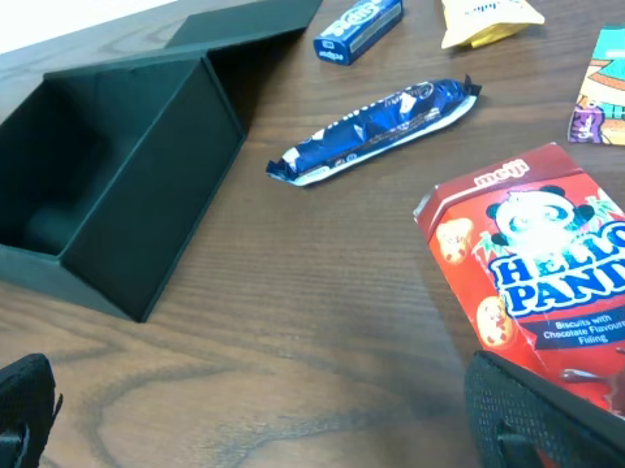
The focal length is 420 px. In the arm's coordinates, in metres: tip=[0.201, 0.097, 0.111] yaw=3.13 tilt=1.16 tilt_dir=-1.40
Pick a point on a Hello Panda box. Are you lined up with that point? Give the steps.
Hello Panda box: at (559, 272)
Where the gripper would land if lowered vertically: below the image
Offset right in the image ≈ 0.095 m
Offset up in the image ≈ 0.060 m
Image right, in the arm's axes = (cos(yaw), sin(yaw)) = (cos(3.13), sin(3.13)) = (-1.000, 0.012)
Image up, in the arm's axes = (-sin(yaw), cos(yaw)) = (-0.012, -1.000)
Move = offset right × image right + offset up × image up = 0.095 × (-1.000, 0.012) + 0.060 × (-0.012, -1.000) = (-0.096, -0.059) m
Goal = tip + move = (0.201, 0.097) + (-0.096, -0.059) = (0.105, 0.038) m
Length of the move = √((-0.096)² + (-0.059)²) = 0.113 m
Lined up (within 0.02 m)? 0.113 ≥ 0.02, so no
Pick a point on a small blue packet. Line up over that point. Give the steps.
Small blue packet: at (414, 112)
Where the gripper would land if lowered vertically: below the image
Offset right in the image ≈ 0.072 m
Offset up in the image ≈ 0.204 m
Image right, in the arm's axes = (cos(yaw), sin(yaw)) = (cos(3.13), sin(3.13)) = (-1.000, 0.012)
Image up, in the arm's axes = (-sin(yaw), cos(yaw)) = (-0.012, -1.000)
Move = offset right × image right + offset up × image up = 0.072 × (-1.000, 0.012) + 0.204 × (-0.012, -1.000) = (-0.074, -0.203) m
Goal = tip + move = (0.201, 0.097) + (-0.074, -0.203) = (0.127, -0.106) m
Length of the move = √((-0.074)² + (-0.203)²) = 0.216 m
Lined up already (within 0.02 m)? 0.216 ≥ 0.02, so no
